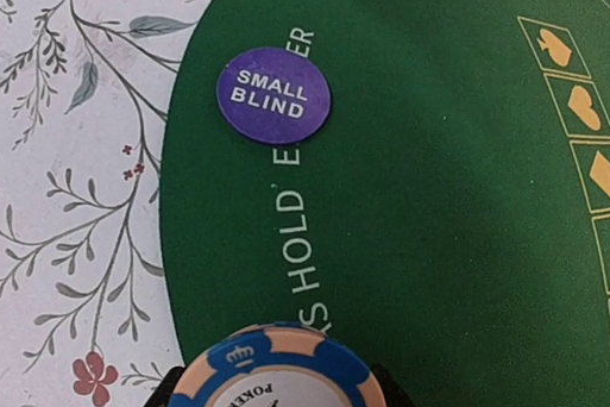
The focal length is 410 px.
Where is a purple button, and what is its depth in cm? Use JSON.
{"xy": [275, 99], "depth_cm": 16.2}
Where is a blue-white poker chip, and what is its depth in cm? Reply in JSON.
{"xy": [277, 394], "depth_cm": 6.2}
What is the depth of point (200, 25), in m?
0.176
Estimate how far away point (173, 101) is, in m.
0.160
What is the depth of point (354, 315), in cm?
13.9
